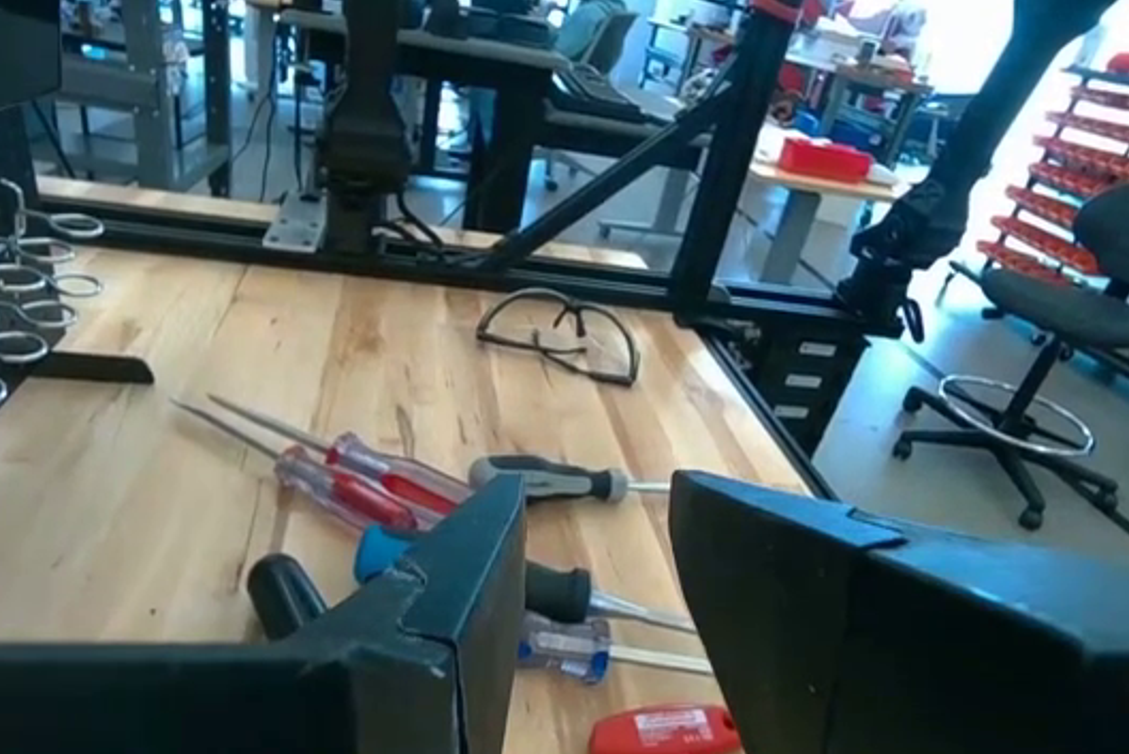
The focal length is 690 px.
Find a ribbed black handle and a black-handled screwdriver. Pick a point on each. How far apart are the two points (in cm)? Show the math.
Ribbed black handle: at (287, 601), depth ≈ 31.6 cm
Black-handled screwdriver: at (558, 479), depth ≈ 44.2 cm
Gap across the image ≈ 13.3 cm
Depth gap = 44.2 − 31.6 = 12.6 cm
Total distance = √(gap across the image² + depth gap²) = √(13.3² + 12.6²) = 18.3 cm
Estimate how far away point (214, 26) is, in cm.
227.5
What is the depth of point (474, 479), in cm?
42.7
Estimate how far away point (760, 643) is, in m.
0.076
